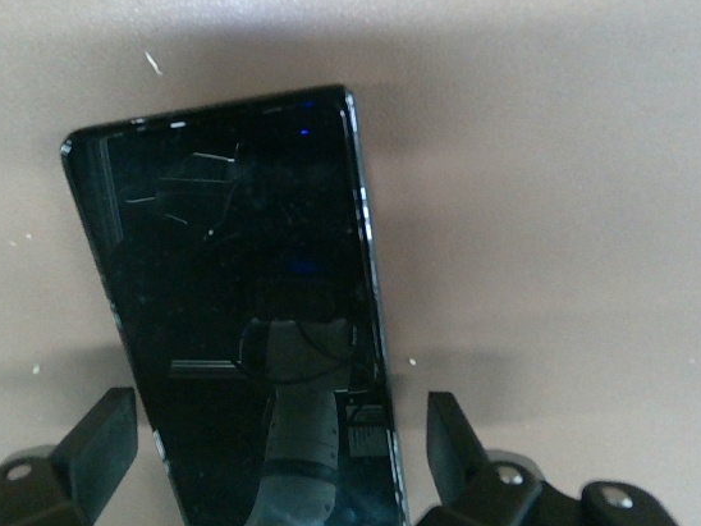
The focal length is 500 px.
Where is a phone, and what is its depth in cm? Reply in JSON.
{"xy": [227, 213], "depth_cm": 12.1}
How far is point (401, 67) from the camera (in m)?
0.122
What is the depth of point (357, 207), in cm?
12.2
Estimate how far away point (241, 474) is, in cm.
14.9
